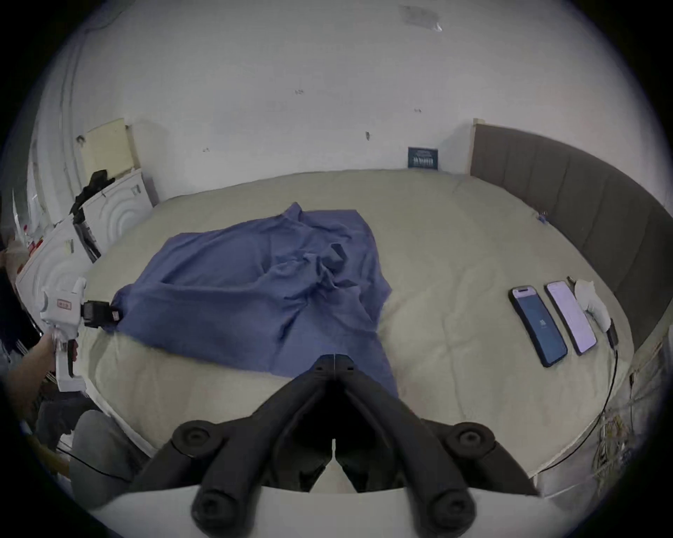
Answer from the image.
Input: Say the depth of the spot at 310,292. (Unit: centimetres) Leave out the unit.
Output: 28.3
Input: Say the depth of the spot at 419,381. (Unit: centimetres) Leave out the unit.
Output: 18.7
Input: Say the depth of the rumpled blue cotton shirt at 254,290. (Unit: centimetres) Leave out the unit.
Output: 26.8
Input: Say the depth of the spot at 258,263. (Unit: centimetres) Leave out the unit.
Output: 34.7
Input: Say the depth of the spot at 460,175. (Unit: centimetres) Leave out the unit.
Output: 81.7
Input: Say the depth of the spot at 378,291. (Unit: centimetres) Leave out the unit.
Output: 28.4
